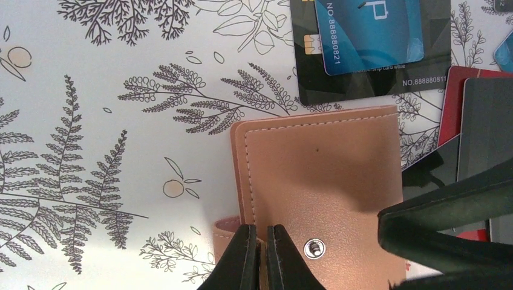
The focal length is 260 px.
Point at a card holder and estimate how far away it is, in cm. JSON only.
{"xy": [317, 160], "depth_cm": 9.7}
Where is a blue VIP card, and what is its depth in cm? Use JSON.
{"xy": [369, 29], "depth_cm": 12.1}
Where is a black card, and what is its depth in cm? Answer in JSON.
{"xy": [419, 75], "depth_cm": 13.1}
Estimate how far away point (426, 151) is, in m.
0.14
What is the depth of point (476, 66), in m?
0.14
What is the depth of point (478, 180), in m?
0.08
